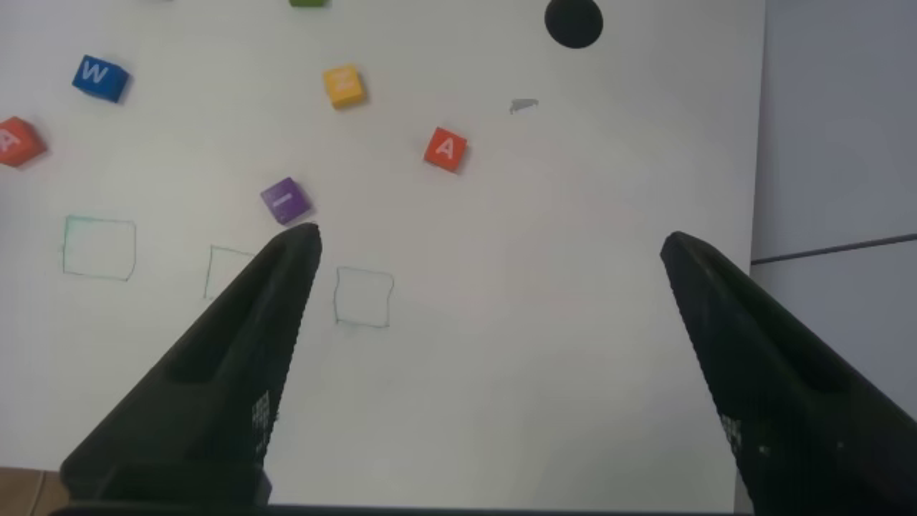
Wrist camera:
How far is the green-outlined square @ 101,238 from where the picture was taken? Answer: 0.396m
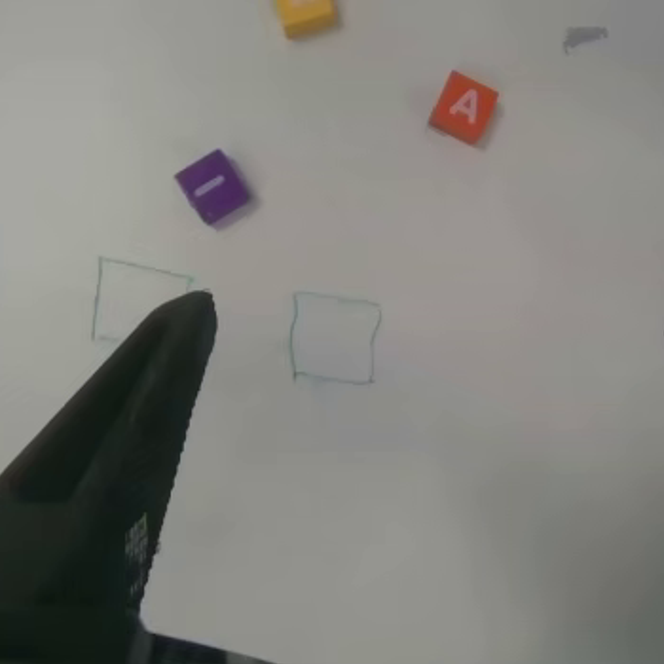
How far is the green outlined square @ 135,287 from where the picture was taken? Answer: 0.347m
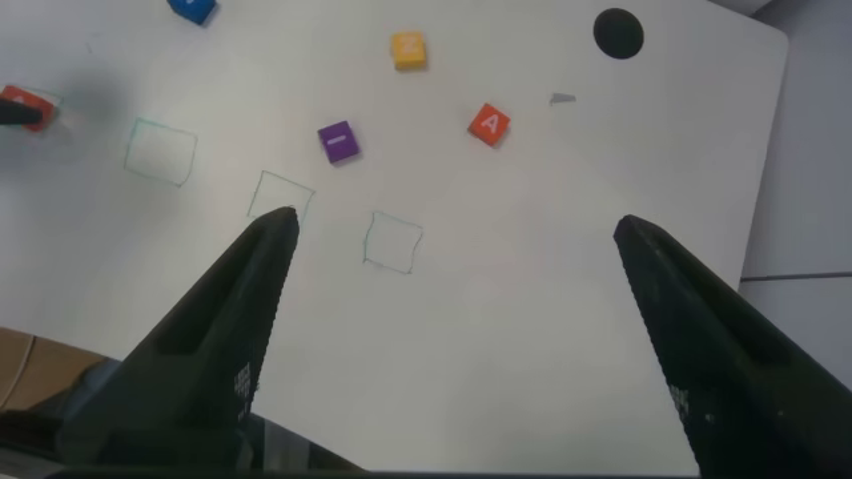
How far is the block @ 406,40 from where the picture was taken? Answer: 0.419m
